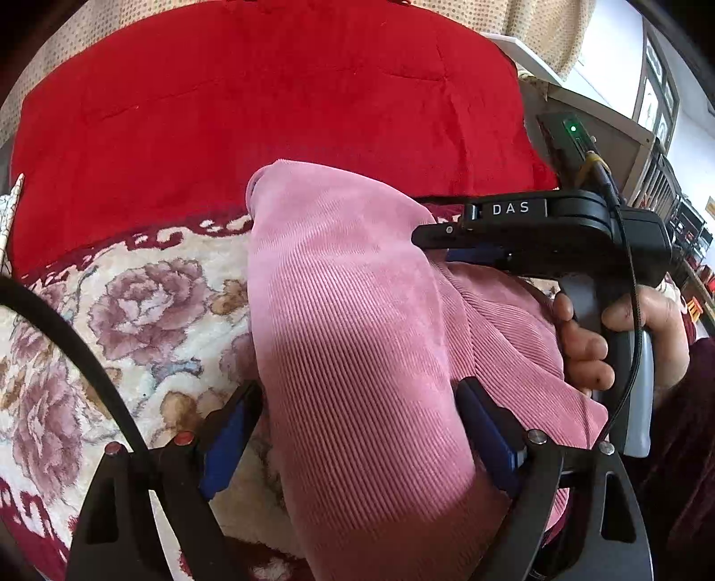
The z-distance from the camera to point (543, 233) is 4.4in.
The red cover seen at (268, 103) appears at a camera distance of 13.3in.
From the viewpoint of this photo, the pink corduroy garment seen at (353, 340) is 3.8in away.
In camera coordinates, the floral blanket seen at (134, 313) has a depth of 7.5in.
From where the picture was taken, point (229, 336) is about 7.8in away.
